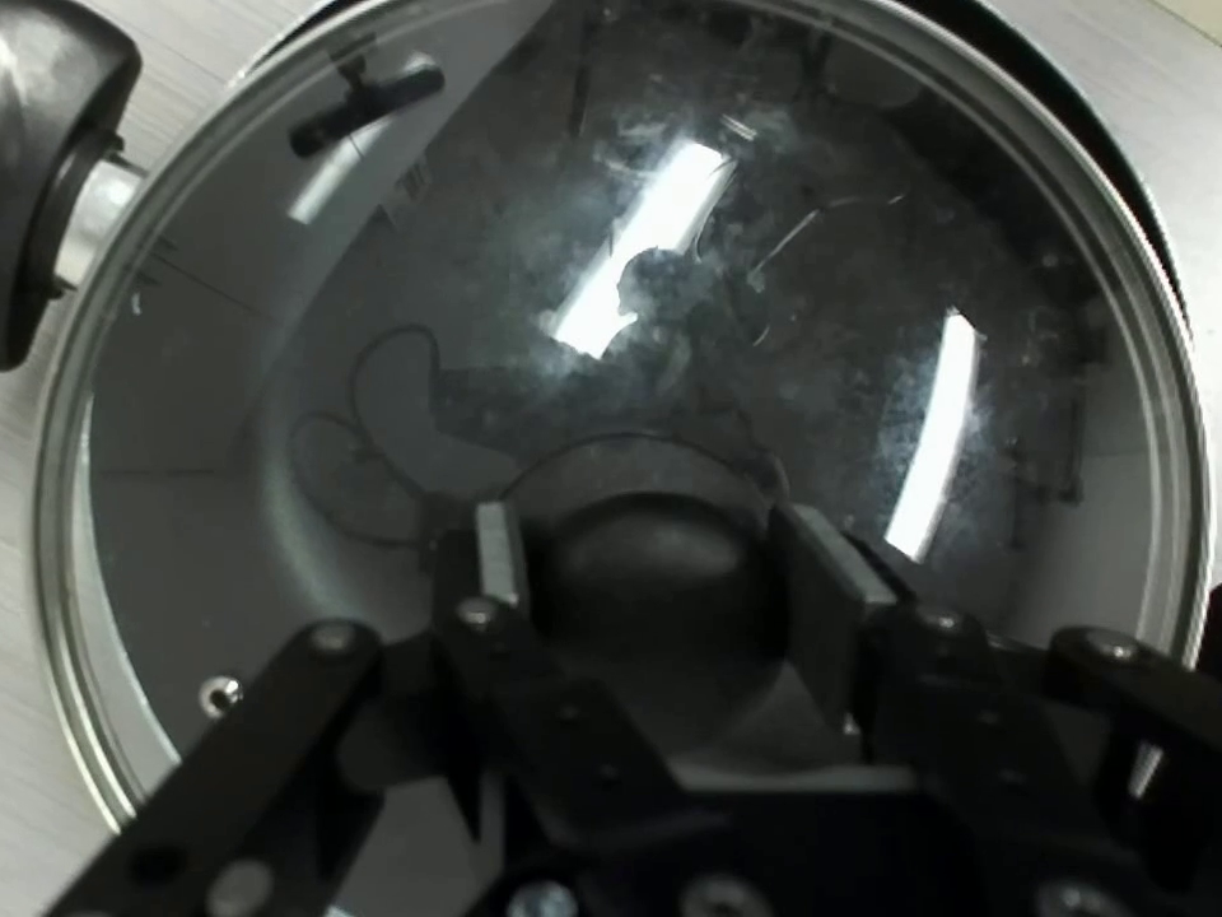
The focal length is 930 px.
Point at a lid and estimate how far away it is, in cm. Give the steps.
Position in the image: (567, 252)
Edges: (44, 442), (1157, 266)
Apparent span = √((1157 − 44)² + (442 − 266)²) = 1127 px
Physical span ≈ 23.8 cm
Distance from the camera = focal length × physical span ÷ apparent span = 930 × 23.8 ÷ 1127 = 19.6 cm
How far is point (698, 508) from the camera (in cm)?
16.5
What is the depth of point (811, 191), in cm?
19.9
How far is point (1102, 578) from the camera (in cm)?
20.4
